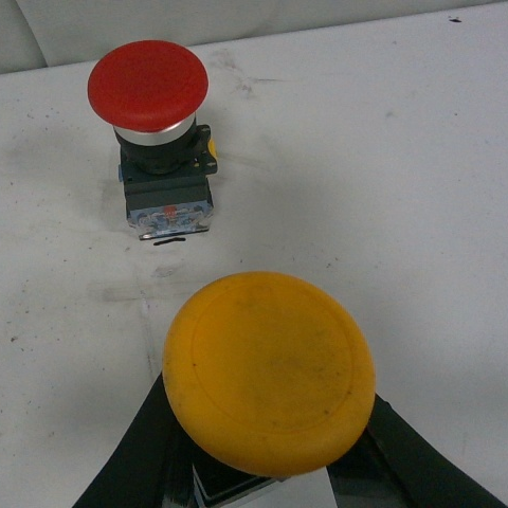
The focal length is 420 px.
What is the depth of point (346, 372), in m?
0.071
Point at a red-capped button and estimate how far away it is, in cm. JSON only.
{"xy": [147, 85], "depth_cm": 13.1}
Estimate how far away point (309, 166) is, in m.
0.206
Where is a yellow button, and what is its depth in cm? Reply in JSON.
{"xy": [269, 370], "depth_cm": 7.0}
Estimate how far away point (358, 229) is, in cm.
18.9
